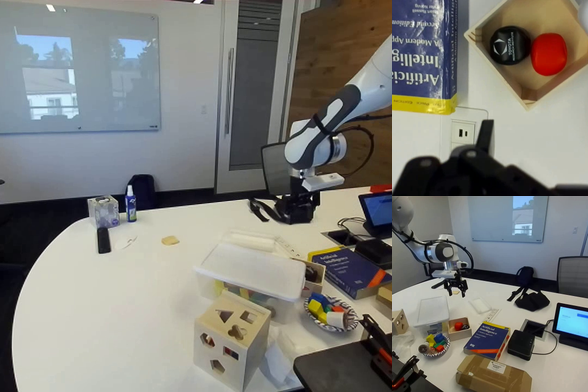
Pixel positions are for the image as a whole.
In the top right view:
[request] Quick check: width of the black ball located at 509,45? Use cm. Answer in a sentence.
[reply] The breadth of the black ball located at 509,45 is about 5.1 cm.
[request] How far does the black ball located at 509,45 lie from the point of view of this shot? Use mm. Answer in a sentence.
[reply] The camera sees the black ball located at 509,45 at a depth of 316 mm.
